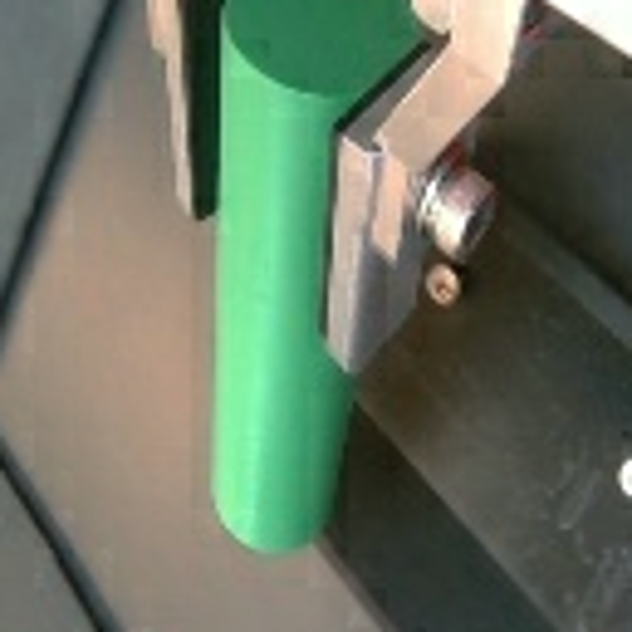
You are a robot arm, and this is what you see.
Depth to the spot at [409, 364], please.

about 273 mm

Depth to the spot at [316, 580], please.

about 297 mm

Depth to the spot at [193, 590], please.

about 327 mm

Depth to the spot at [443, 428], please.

about 266 mm

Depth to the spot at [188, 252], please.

about 331 mm

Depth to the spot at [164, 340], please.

about 337 mm

